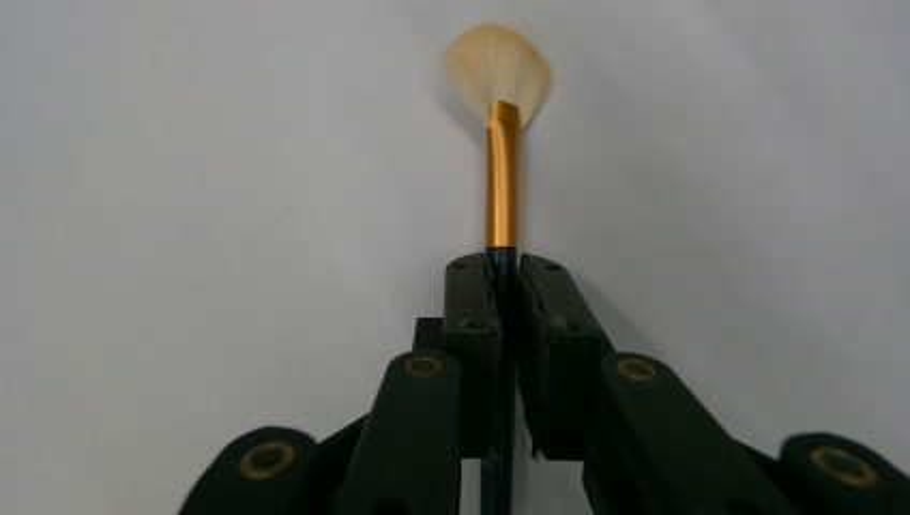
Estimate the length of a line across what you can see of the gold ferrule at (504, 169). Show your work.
Real size ~ 3.1 cm
Endpoints: (504, 101), (504, 245)
Apparent size = 245 - 101 = 144 px
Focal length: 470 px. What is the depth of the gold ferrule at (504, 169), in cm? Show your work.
Depth = focal length * real size / apparent size = 470 * 3.1 / 144 = 10.1 cm
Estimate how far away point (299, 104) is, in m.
0.119
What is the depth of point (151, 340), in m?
0.112
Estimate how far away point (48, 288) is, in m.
0.116
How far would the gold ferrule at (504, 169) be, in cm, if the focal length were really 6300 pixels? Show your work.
Depth = focal length * real size / apparent size = 6300 * 3.1 / 144 = 135.6 cm
